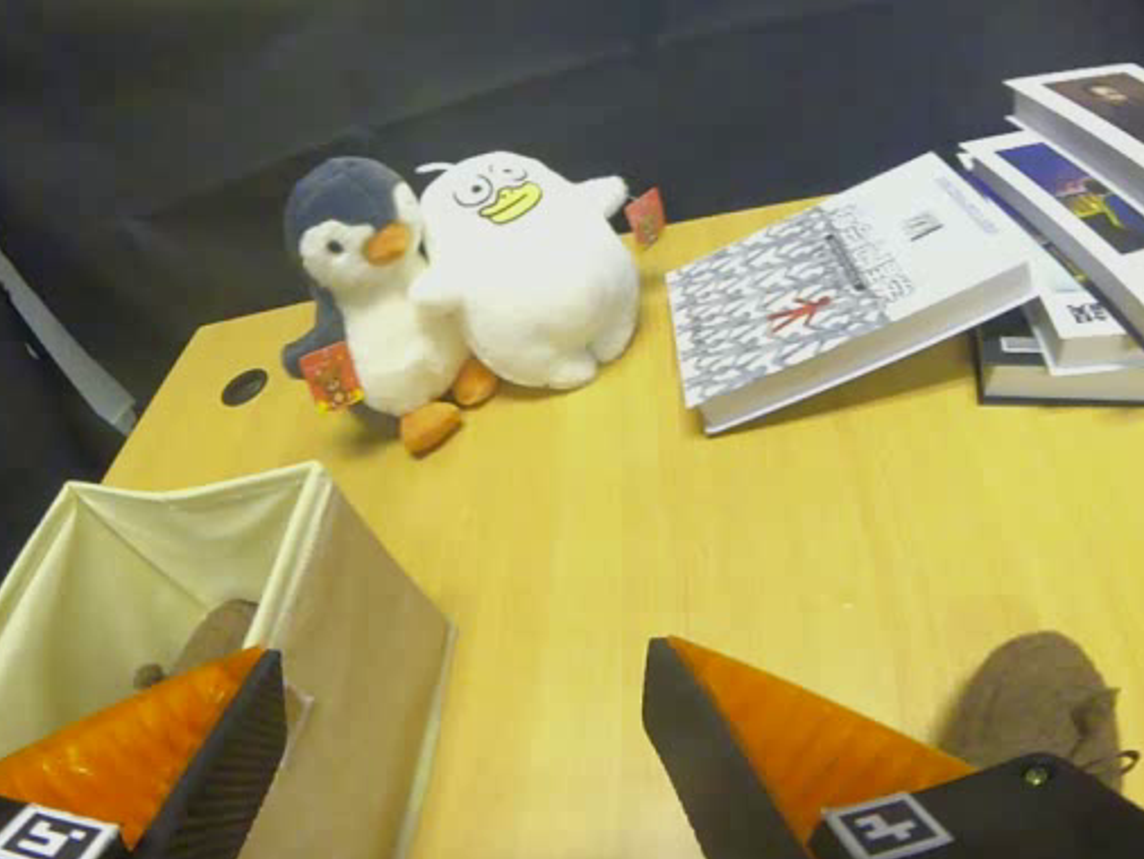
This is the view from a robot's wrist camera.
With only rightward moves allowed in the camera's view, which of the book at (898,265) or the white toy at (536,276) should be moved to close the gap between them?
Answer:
the white toy
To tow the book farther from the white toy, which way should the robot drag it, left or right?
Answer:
right
